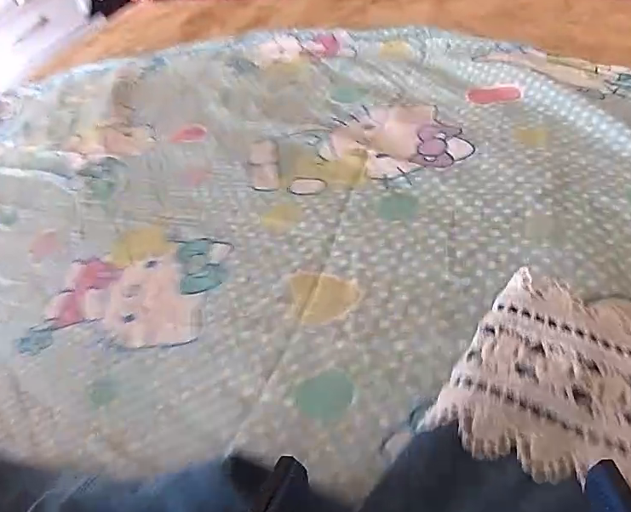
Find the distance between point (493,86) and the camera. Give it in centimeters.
Approx. 30.7 centimeters
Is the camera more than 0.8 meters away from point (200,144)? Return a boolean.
False
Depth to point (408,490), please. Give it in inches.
Approx. 5.3 inches
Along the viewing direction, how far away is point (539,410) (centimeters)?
Approx. 15.2 centimeters
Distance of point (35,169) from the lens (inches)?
Approx. 16.6 inches
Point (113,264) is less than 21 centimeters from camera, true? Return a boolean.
False
